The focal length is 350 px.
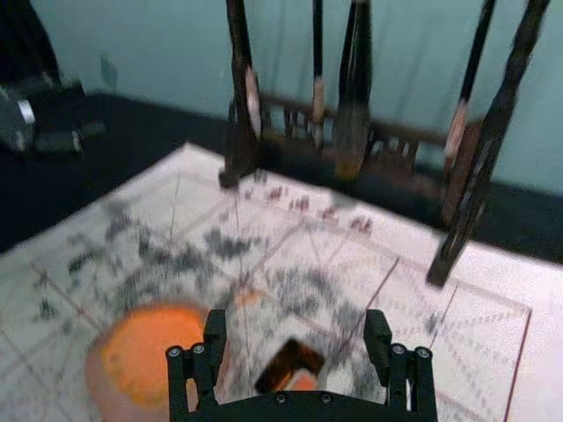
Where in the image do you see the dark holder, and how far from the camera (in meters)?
(288, 360), 0.197 meters

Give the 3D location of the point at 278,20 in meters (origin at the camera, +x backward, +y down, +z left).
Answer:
(-0.435, -0.241, 0.001)

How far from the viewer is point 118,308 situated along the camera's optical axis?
294mm

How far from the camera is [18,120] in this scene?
304 mm

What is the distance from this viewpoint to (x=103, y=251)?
1.150 ft

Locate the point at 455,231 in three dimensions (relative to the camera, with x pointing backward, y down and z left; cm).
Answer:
(-26.1, 1.6, -13.3)

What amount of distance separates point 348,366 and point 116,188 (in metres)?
0.357

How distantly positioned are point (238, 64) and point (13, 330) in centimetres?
31.3

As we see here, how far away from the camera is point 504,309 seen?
0.841 ft

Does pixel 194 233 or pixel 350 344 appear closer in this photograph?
pixel 350 344

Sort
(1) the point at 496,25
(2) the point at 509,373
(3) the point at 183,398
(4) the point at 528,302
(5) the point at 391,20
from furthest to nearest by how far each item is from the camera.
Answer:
(5) the point at 391,20 > (1) the point at 496,25 > (4) the point at 528,302 > (2) the point at 509,373 > (3) the point at 183,398

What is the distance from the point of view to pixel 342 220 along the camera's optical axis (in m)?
0.350

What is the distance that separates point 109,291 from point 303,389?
8.22 inches

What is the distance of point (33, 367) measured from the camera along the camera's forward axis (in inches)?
10.14

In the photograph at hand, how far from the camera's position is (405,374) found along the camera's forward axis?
130mm

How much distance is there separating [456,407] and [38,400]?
277mm

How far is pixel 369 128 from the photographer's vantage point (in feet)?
0.951

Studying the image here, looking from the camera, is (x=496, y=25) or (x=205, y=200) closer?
(x=496, y=25)
